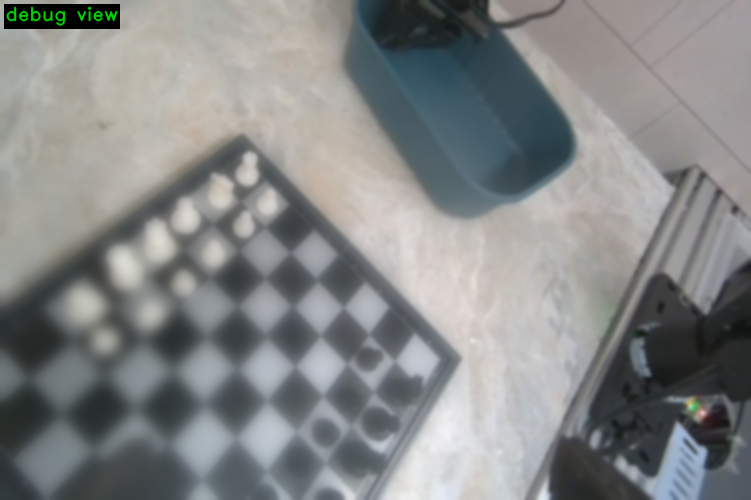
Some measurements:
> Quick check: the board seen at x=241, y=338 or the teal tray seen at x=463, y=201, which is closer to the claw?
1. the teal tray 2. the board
2
